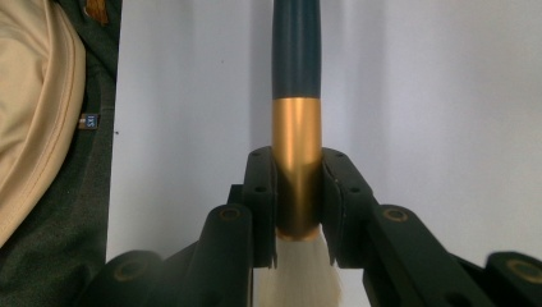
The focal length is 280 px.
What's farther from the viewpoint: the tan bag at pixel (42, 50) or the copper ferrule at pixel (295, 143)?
Probably the tan bag.
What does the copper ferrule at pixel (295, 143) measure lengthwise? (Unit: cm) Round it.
I make the copper ferrule at pixel (295, 143) about 4 cm.
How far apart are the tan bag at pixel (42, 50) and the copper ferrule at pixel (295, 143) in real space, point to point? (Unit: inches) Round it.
I'd say 10 in.
